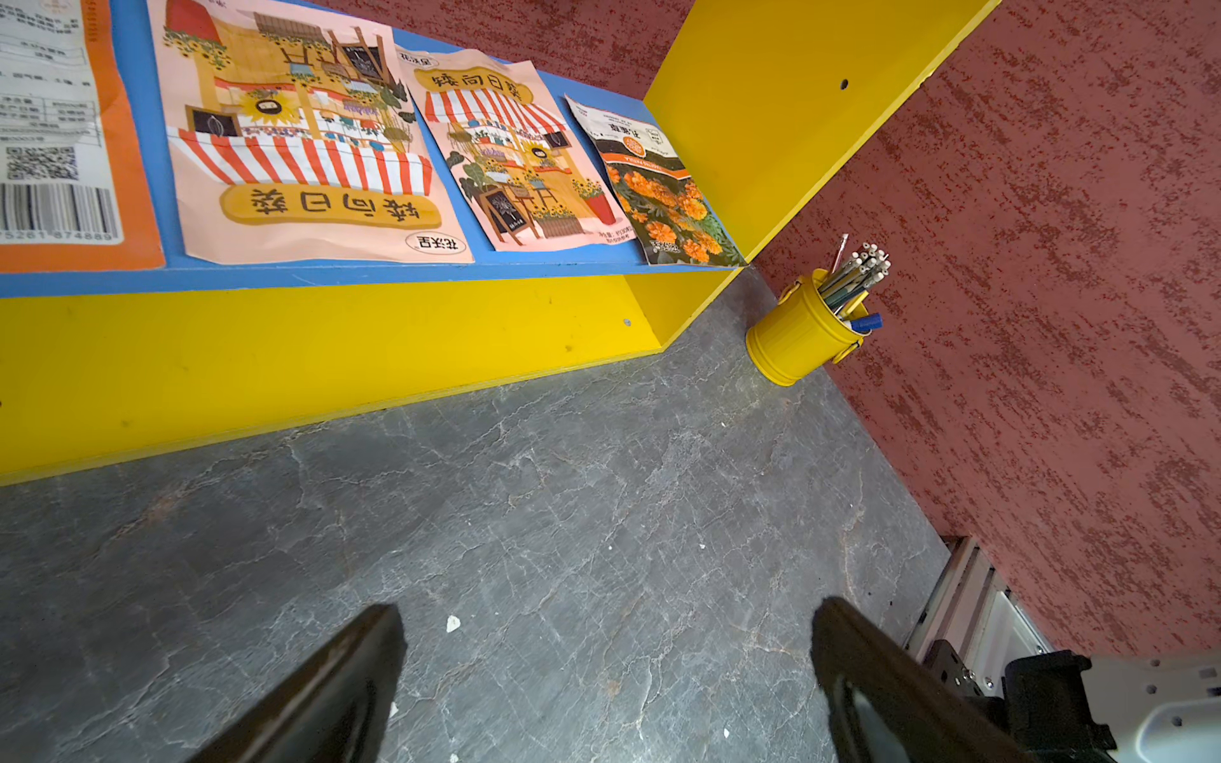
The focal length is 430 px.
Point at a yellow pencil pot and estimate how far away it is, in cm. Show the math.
Location: (799, 337)
Opposite edges: (752, 360), (831, 312)
Apparent size = √((831 − 752)² + (360 − 312)²) = 92 px
Physical size ≈ 11.0 cm
Distance = focal length × physical size / apparent size = 430 × 11.0 / 92 = 51.4 cm
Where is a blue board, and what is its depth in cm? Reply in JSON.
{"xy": [188, 274], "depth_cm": 16.0}
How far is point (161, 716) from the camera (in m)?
0.197
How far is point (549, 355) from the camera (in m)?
0.398
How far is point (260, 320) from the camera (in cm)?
29.0
